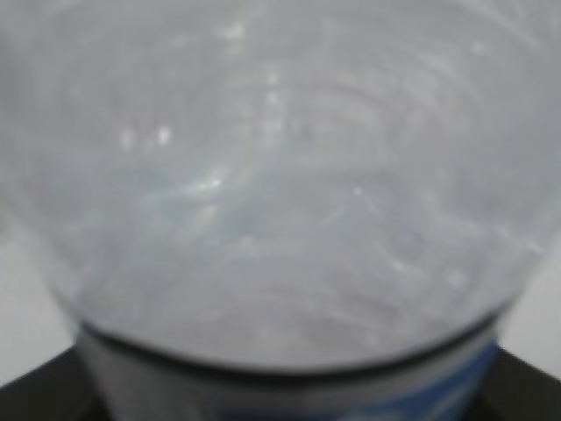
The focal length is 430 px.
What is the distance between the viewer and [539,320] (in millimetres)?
318

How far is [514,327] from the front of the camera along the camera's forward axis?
31.3 centimetres

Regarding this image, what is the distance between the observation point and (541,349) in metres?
0.299

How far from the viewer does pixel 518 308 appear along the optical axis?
0.327 metres
